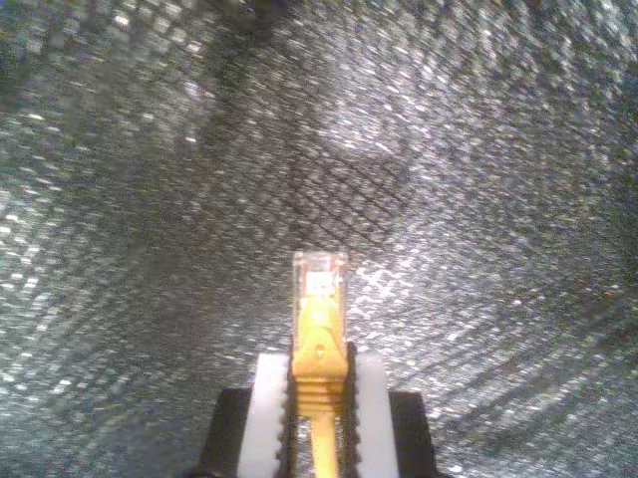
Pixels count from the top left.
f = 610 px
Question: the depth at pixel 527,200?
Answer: 0.324 metres

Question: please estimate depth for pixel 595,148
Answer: 0.319 metres

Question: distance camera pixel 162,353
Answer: 0.338 metres

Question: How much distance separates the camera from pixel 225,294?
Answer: 0.333 metres

